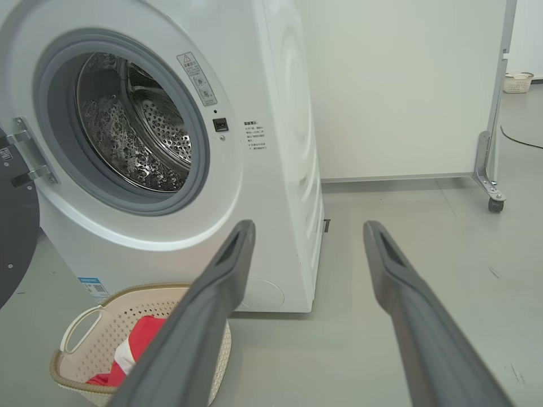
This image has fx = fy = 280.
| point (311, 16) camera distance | 31 in |
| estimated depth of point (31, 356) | 26 in |
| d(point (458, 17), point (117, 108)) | 37 in |
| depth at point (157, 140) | 31 in |
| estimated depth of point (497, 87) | 30 in |
